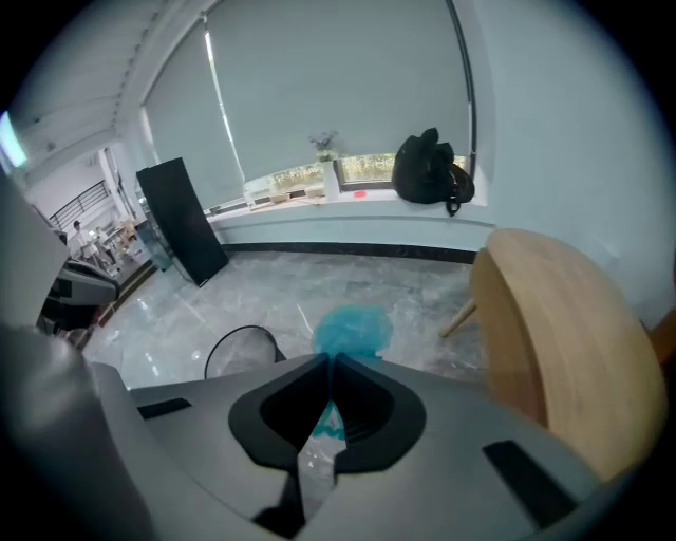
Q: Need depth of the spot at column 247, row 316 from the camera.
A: about 852 millimeters
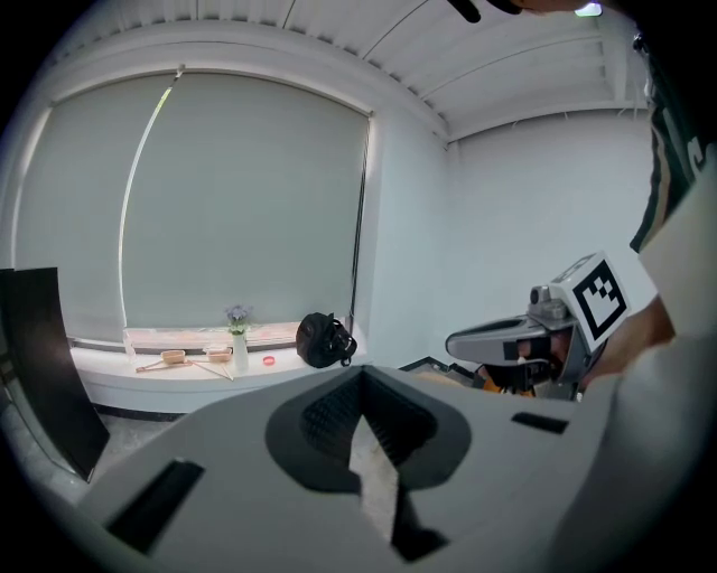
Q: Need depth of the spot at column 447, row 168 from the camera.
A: about 1676 millimeters
